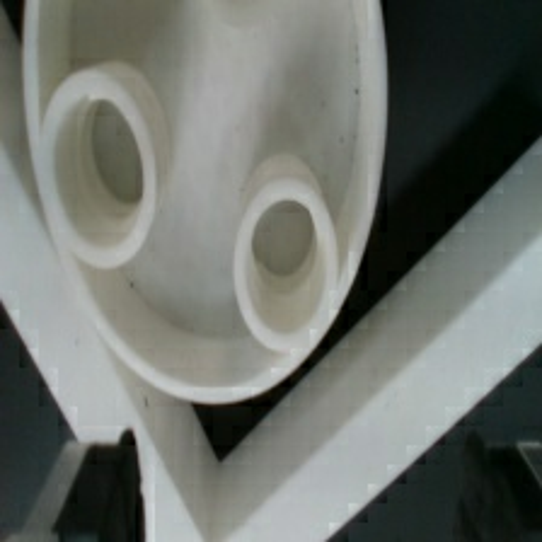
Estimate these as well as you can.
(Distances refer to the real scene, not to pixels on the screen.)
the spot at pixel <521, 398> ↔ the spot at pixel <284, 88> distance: 12.7 cm.
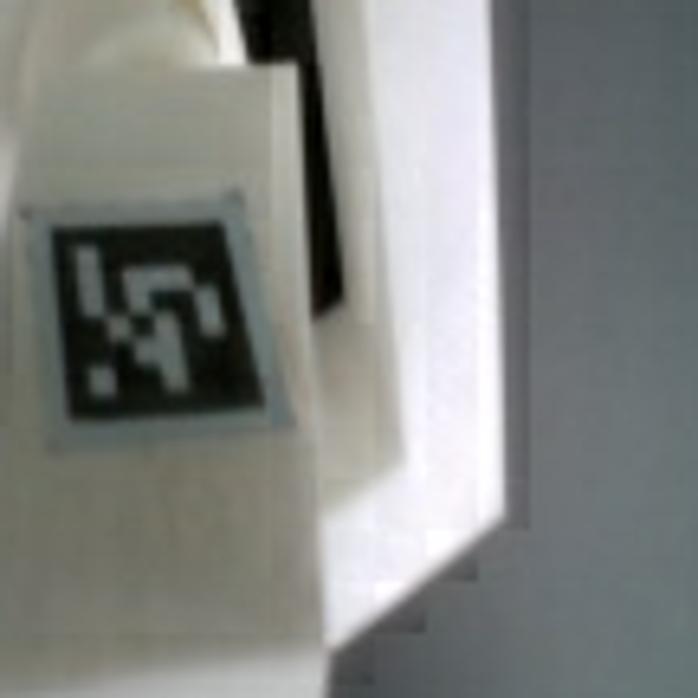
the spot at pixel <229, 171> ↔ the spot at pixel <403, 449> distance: 8.0 cm.
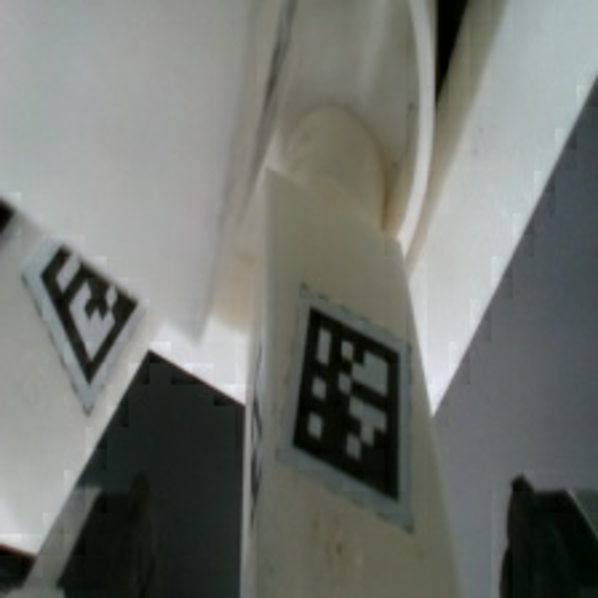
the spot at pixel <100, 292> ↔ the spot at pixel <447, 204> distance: 8.5 cm.
